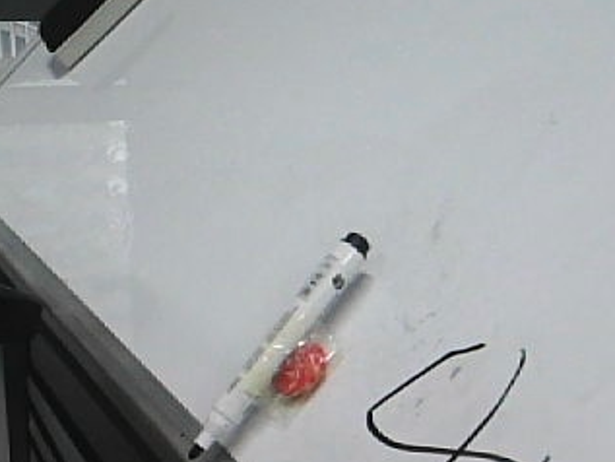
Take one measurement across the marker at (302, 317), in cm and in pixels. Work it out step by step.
Real size ≈ 13.2 cm
Opposite edges: (195, 457), (364, 237)
Size in the image = √((364 - 195)² + (457 - 237)²) = 277 px
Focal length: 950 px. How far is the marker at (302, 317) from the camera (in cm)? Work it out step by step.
Distance from the camera = focal length × real size / size in the image = 950 × 13.2 / 277 = 45.3 cm
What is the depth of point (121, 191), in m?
0.66
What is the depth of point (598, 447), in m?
0.34
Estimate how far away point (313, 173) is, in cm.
53.2
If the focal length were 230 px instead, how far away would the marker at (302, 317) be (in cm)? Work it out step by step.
Distance from the camera = focal length × real size / size in the image = 230 × 13.2 / 277 = 11.0 cm
